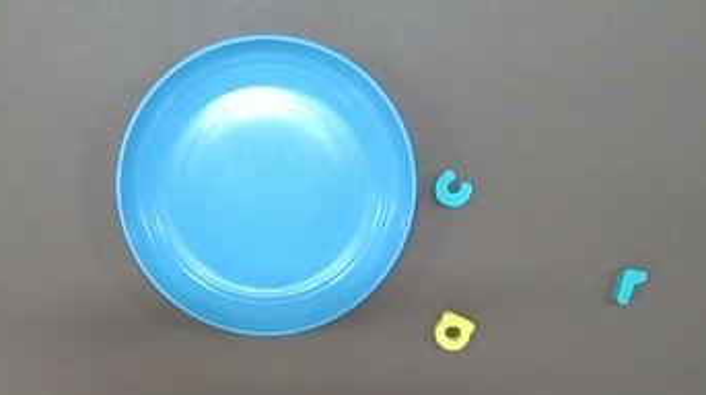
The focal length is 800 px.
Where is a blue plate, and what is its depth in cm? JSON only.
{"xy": [266, 186], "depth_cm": 54.8}
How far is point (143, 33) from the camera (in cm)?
53.1
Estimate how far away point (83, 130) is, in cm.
54.7
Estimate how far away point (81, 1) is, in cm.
52.8
